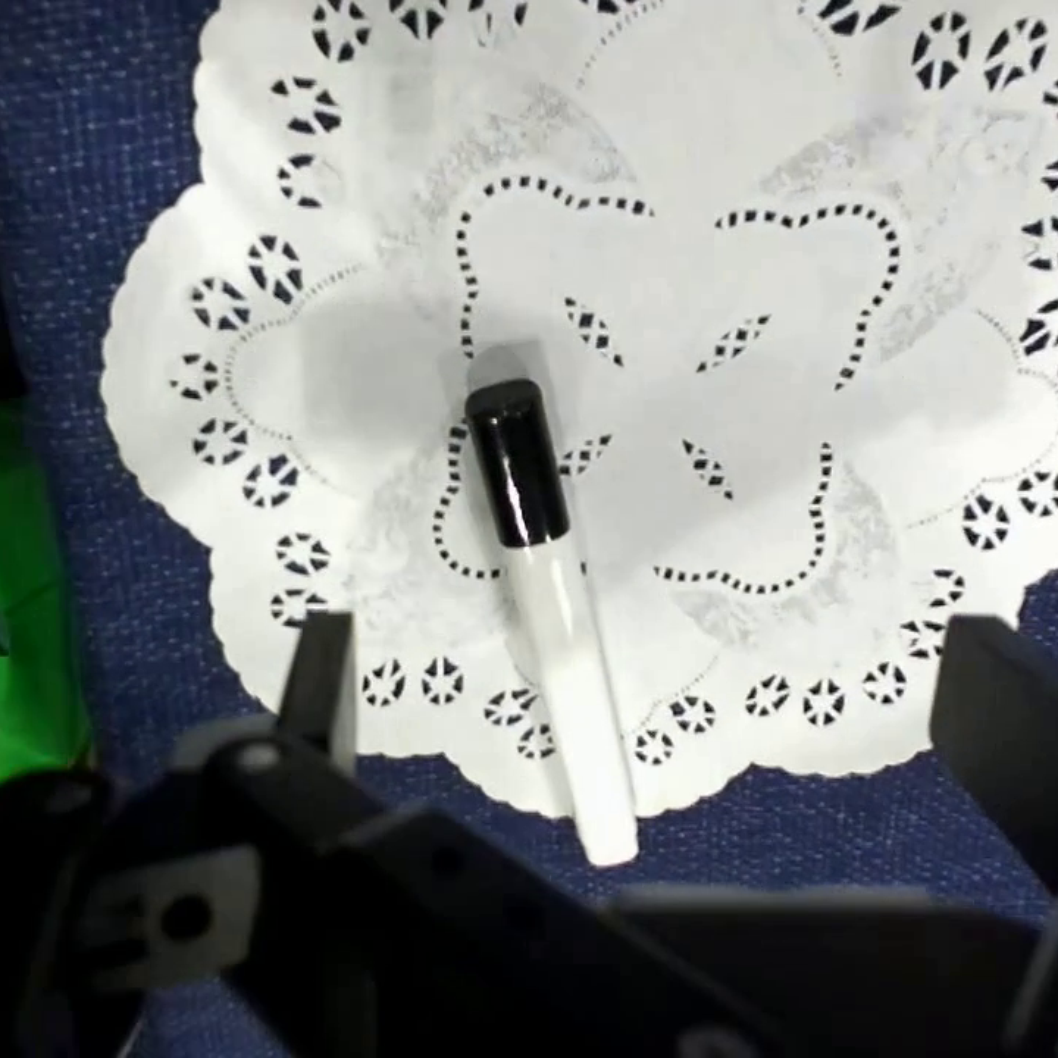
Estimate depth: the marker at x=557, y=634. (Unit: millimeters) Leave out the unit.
264

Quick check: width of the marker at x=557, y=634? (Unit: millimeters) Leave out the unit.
17

